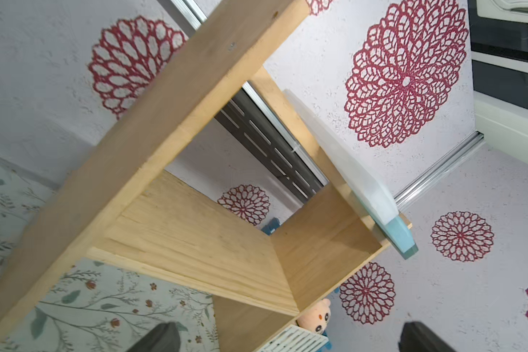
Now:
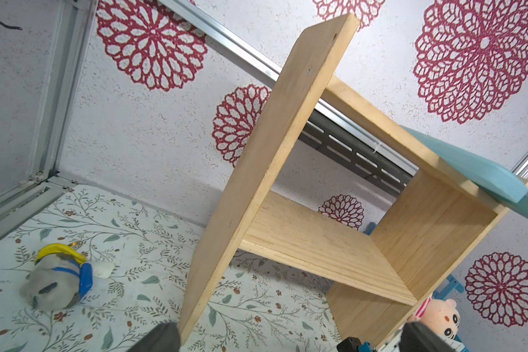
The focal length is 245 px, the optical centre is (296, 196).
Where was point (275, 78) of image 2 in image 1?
[195, 27]
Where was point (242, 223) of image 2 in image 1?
[92, 225]
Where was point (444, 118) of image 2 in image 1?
[359, 138]
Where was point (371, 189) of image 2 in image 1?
[282, 187]
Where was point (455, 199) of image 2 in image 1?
[352, 222]
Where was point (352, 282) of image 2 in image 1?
[238, 295]
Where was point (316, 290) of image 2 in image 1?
hidden
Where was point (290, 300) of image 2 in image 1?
[166, 296]
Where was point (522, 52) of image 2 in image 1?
[428, 102]
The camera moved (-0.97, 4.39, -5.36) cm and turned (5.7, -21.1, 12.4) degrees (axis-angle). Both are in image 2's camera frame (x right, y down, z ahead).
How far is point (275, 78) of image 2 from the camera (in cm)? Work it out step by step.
In image 1: (195, 27)
Lens distortion: small, but non-square pixels can throw off triangulation
Depth ≈ 55.9 cm
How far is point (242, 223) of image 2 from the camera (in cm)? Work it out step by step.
In image 1: (92, 225)
Lens distortion: small
Corrected for the turn = (92, 225) rotated by (-5.7, 21.1, -12.4) degrees = (221, 270)
Parallax in y = 270 − 223 = 47 px
Pixels from centre = 270 − 196 = 74 px
Depth = (focal length × move down − pixels from centre × move ahead) / parallax = (245 × 4.39 − 74 × (-5.36)) / 47 = (1075.55 − (-396.64)) / 47 = 1472.19 / 47 = 31.3 cm
